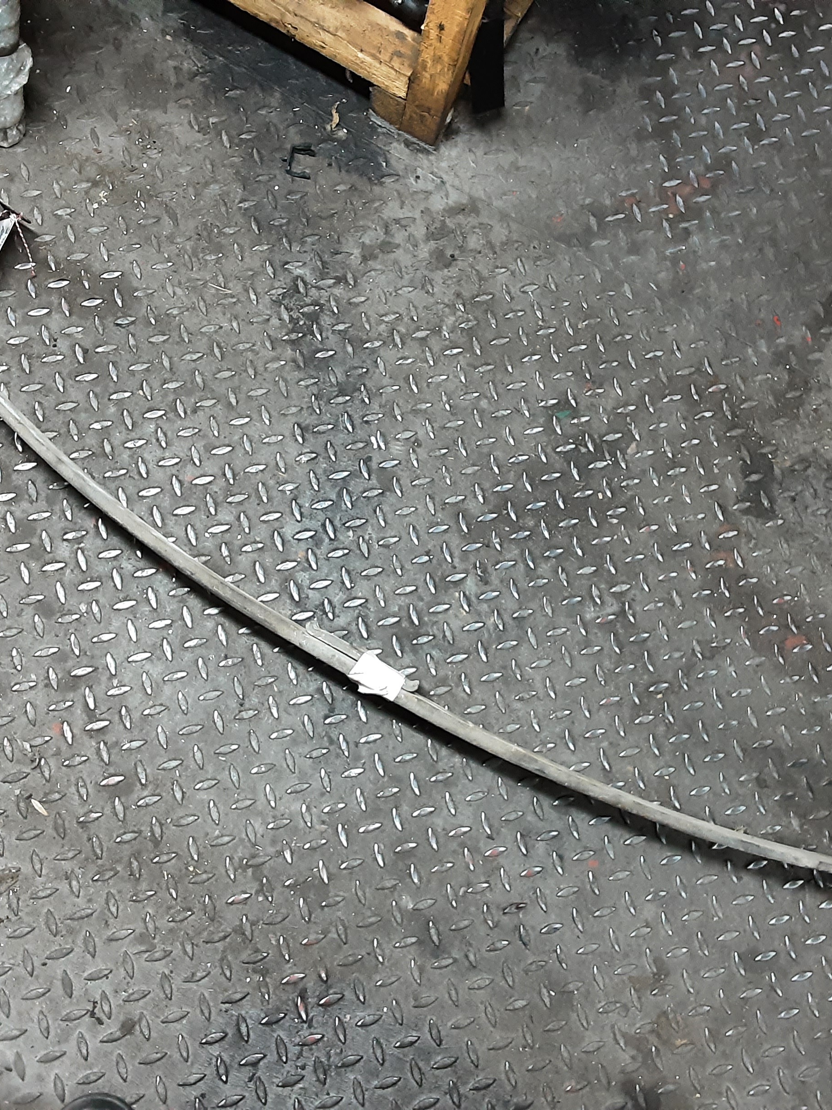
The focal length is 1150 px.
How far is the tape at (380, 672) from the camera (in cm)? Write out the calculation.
Endpoints: (354, 663), (397, 696)
Actual span ≈ 5.6 cm
Span in pixels = √((397 − 354)² + (696 − 663)²) = 54 px
Distance = focal length × actual span / span in pixels = 1150 × 5.6 / 54 = 119.3 cm
